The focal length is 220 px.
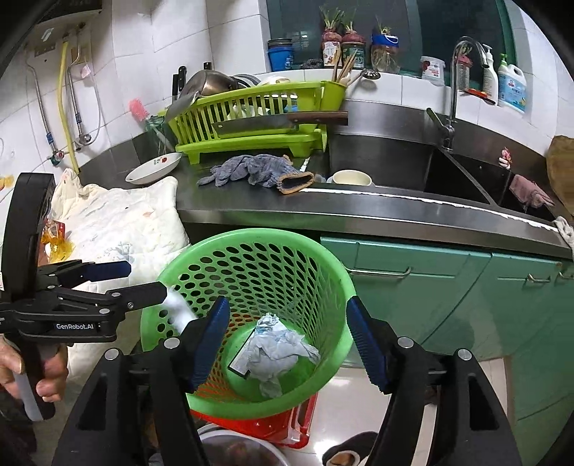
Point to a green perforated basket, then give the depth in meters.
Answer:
(251, 239), 0.340 meters

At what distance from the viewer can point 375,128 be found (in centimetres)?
61.3

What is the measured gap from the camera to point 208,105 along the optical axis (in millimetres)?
412

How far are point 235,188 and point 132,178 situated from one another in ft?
1.253

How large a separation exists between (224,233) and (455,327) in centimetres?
59.3

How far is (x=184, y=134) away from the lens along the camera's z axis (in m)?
0.478

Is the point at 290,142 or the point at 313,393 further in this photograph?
the point at 290,142

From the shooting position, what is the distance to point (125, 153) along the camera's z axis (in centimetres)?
61.8

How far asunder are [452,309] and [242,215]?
19.26 inches

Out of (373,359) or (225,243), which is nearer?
(373,359)

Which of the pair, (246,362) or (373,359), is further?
(246,362)

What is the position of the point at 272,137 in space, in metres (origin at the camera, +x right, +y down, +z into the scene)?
(-0.030, -0.228, 0.435)

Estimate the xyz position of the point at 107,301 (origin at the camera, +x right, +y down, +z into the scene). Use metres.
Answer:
(-0.114, 0.037, 0.103)

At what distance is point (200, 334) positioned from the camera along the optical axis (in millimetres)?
82

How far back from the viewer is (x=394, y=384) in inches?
2.39

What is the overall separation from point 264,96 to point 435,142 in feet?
1.915

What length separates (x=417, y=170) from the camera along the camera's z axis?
0.635 meters

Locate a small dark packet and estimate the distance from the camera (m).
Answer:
(239, 365), 0.384 m

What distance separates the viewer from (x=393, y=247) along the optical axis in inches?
12.41
